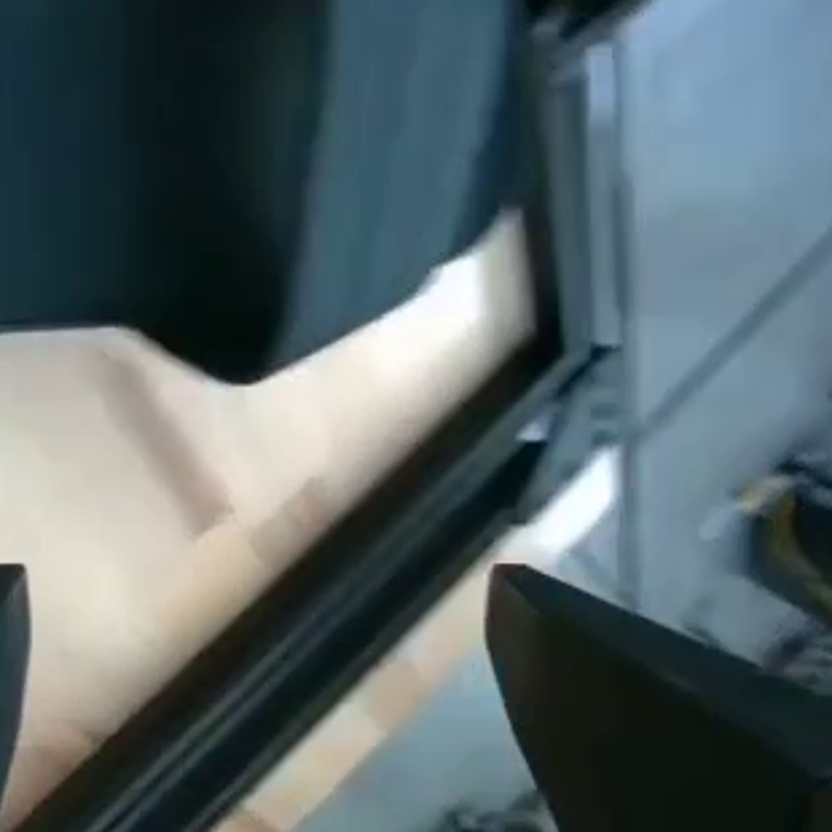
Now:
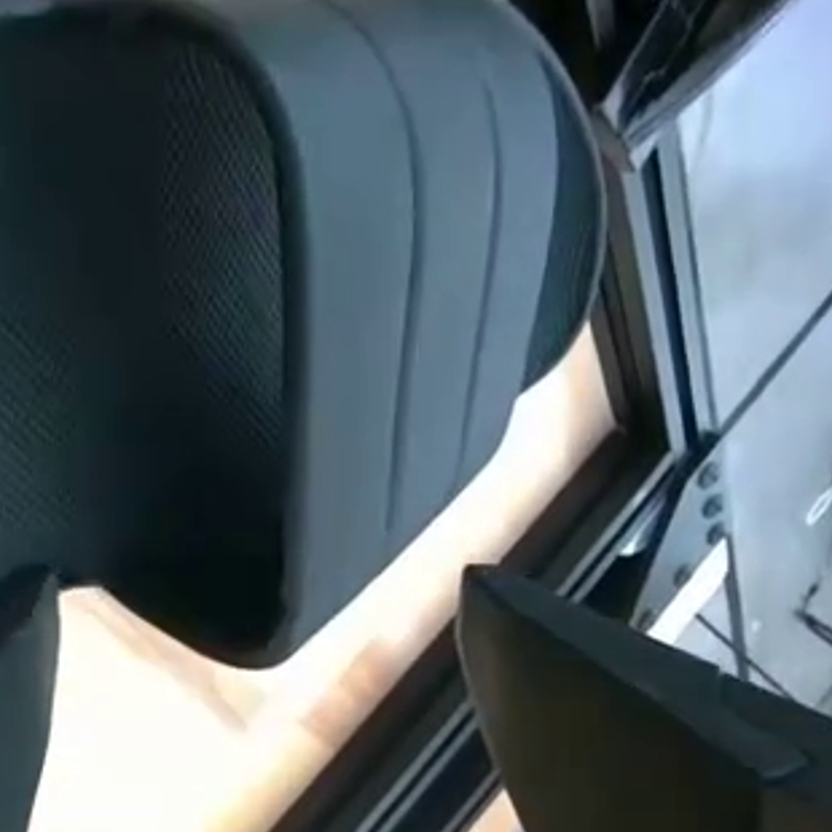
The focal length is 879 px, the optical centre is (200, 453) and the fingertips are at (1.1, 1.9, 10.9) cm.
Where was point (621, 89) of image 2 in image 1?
[553, 20]
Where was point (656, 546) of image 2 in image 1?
[552, 440]
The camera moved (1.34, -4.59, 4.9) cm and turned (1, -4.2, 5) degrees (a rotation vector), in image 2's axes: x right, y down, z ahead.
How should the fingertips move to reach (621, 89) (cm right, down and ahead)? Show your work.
Match in image 1: (553, 20)
Lens distortion: small
With the camera's turn undone = (553, 20) rotated by (-1, 4.2, -5) degrees = (587, -7)
Shift in y = -7 − 89 = -96 px
Pixels from centre = -7 − 453 = -460 px
Depth = (focal length × move down − pixels from centre × move ahead) ÷ shift = (879 × (-4.59) − (-460) × 4.9) ÷ (-96) = (-4034.61 − (-2254)) ÷ (-96) = -1780.61 ÷ (-96) = 18.5 cm
Right of the camera = (x − centre x) × depth ÷ focal length = (621 − 200) × 18.5 ÷ 879 = 8.9 cm
Down from the camera = (y − centre y) × depth ÷ focal length = (89 − 453) × 18.5 ÷ 879 = -7.7 cm
Offset = (right, down, depth) − fingertips = (8.9, -7.7, 18.5) − (1.1, 1.9, 10.9) = (7.8, -9.6, 7.6) cm
If I closed now, would that point be between the fingertips? no
